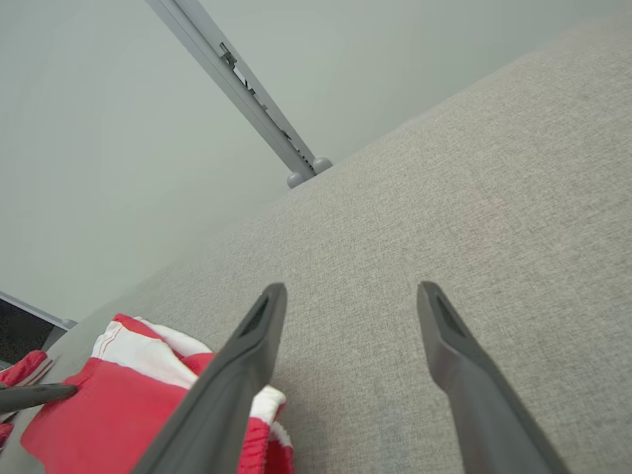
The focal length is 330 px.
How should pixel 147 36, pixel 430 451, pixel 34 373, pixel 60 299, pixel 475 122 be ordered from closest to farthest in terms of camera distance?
1. pixel 430 451
2. pixel 475 122
3. pixel 34 373
4. pixel 147 36
5. pixel 60 299

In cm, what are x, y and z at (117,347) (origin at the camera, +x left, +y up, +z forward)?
(19.5, -10.9, 32.6)

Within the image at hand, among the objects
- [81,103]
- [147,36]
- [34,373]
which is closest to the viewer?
[34,373]

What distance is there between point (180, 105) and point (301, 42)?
256 millimetres

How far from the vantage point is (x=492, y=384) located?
0.062m

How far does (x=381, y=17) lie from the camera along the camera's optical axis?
54.2 cm

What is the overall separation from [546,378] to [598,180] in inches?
4.49

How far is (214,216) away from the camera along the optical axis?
81.6 cm

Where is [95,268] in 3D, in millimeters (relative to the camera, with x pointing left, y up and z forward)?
(608, -89, 940)

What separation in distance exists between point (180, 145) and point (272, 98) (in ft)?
0.715

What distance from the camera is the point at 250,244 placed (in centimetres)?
34.8

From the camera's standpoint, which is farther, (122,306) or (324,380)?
(122,306)

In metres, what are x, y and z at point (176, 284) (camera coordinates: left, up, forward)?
(0.166, -0.057, 0.401)

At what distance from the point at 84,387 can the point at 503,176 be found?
1.322 ft

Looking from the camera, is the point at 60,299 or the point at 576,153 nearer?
the point at 576,153

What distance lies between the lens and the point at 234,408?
6.7 centimetres

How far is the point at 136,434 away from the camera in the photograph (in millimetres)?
220

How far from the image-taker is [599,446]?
95 mm

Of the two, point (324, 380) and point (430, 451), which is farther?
point (324, 380)

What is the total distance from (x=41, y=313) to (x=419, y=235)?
51.28 inches

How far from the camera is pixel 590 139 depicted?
18.1 cm

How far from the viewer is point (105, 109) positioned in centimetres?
66.4

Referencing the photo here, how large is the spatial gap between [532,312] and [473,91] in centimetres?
25.5
